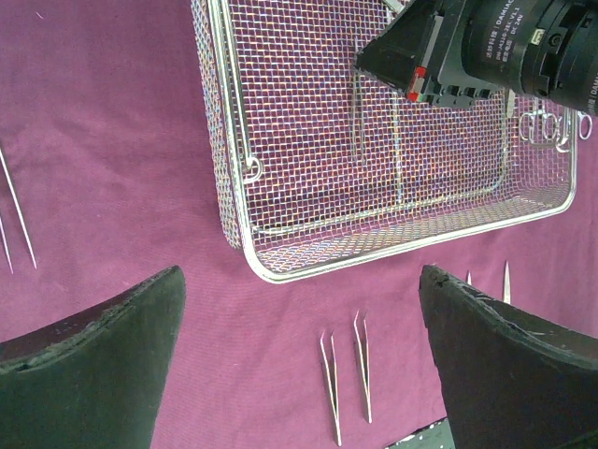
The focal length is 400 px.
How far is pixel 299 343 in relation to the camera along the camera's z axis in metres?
0.342

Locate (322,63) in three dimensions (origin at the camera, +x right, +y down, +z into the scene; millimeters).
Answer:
(19, -129, 321)

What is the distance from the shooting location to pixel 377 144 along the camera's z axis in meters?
0.354

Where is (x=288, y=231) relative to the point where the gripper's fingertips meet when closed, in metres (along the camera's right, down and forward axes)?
(-0.010, -0.013, 0.174)

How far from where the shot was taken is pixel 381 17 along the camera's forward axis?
1.121 ft

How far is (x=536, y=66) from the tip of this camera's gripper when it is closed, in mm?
167

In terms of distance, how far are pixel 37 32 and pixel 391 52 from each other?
0.226 meters

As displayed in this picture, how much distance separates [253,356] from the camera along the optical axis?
1.062 ft

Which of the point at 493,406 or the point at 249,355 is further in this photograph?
the point at 249,355

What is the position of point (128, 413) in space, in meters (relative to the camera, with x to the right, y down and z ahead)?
(-0.044, 0.049, 0.103)

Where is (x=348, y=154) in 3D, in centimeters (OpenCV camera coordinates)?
(4.3, -5.9, 34.2)

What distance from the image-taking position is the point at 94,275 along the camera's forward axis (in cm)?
26.4

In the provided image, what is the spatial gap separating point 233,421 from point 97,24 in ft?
0.984

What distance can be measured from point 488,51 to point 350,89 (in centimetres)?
13.2

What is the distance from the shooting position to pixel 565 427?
0.066 metres

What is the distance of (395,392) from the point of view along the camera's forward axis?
1.310 ft

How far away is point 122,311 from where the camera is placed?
10.1 centimetres

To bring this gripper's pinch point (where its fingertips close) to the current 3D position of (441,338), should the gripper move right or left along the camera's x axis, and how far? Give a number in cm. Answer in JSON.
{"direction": "right", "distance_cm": 4.3}

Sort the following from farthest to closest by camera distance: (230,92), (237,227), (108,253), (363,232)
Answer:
(363,232) > (108,253) > (237,227) > (230,92)

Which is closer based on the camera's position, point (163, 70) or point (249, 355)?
point (163, 70)

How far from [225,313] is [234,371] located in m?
0.049

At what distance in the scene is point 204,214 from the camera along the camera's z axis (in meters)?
0.293

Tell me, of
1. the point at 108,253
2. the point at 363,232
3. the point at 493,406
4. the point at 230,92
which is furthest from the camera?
the point at 363,232

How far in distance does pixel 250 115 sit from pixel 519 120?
0.308m

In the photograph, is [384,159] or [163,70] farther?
[384,159]

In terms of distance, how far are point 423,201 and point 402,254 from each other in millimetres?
56

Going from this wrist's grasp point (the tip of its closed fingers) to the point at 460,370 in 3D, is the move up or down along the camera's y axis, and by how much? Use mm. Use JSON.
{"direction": "down", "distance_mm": 22}
